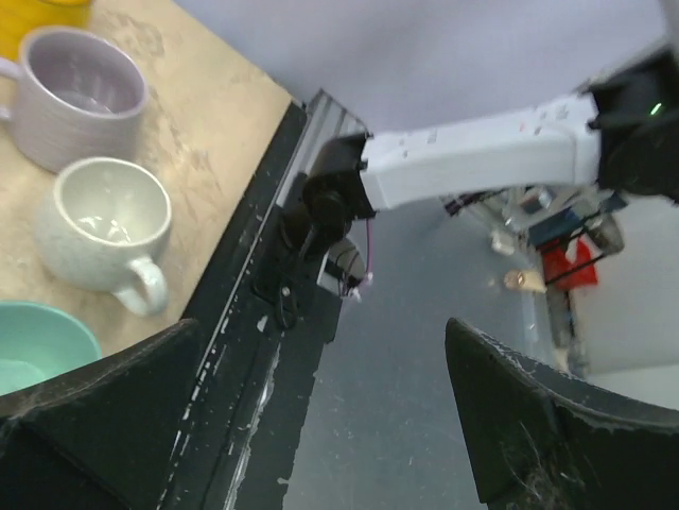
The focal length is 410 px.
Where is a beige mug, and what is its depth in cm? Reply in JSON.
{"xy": [104, 215], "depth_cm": 36.1}
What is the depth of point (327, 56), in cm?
62.6
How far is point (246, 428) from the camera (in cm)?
37.2
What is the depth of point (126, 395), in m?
0.097
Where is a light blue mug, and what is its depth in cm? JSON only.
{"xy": [46, 342], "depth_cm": 28.7}
